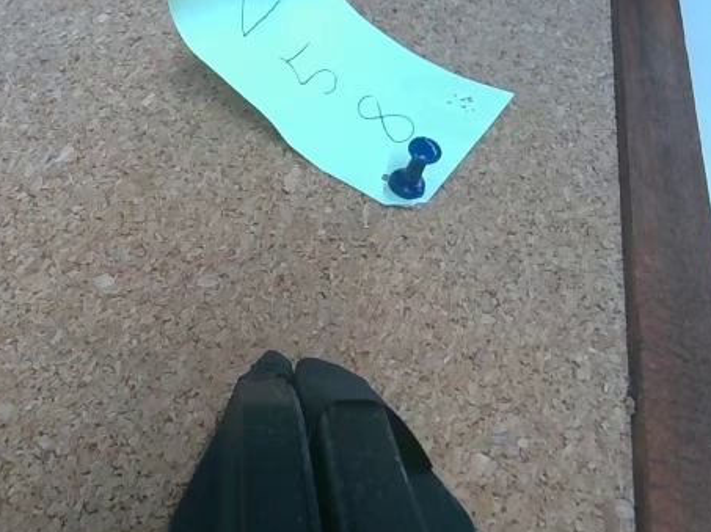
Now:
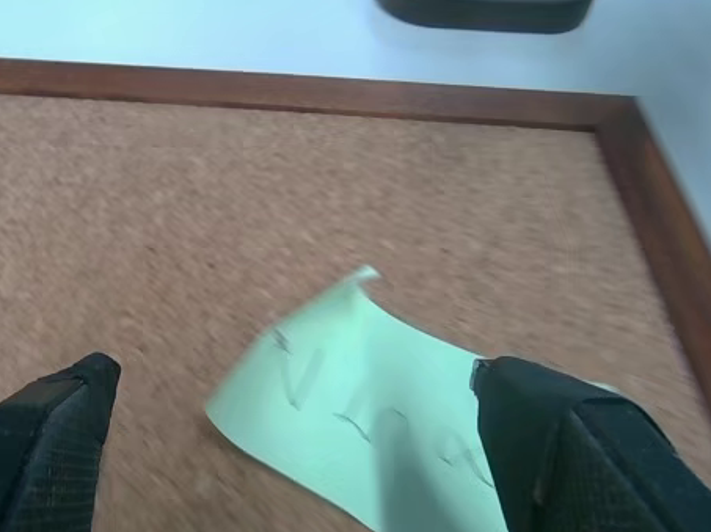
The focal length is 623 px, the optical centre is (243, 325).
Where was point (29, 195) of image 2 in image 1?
out of view
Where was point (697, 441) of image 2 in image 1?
[600, 156]
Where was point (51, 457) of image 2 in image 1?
on the gripper
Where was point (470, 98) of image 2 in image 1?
out of view
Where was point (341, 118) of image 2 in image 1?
out of view
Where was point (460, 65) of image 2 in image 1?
out of view
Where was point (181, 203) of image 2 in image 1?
out of view
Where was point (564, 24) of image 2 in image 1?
out of view
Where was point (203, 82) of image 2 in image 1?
out of view
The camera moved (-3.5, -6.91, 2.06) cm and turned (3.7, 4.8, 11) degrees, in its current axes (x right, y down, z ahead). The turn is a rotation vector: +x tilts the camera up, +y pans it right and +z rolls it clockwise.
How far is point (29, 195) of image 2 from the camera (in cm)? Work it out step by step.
Same point in image 1: out of view, so can't triangulate
Depth ~ 17.5 cm
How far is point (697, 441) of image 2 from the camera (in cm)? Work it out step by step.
Same point in image 1: (600, 156)
Lens distortion: too large to triangulate
Depth ~ 13.1 cm
